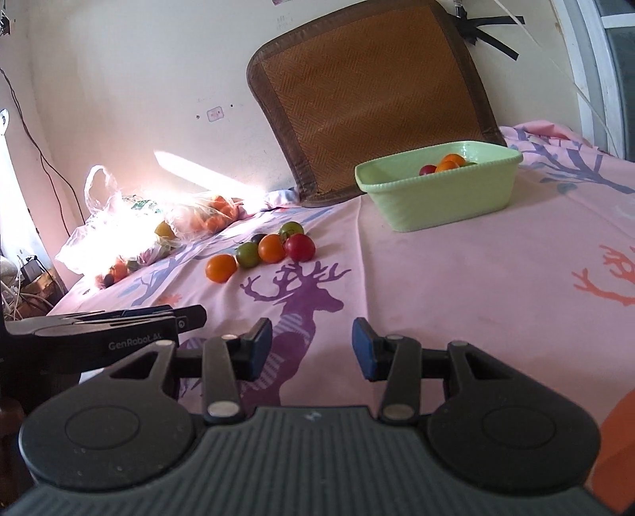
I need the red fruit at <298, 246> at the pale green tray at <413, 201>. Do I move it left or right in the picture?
right

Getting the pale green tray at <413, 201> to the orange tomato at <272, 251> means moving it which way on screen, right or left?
left

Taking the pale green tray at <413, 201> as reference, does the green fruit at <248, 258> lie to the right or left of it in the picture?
left

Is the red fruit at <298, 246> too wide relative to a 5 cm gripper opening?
No

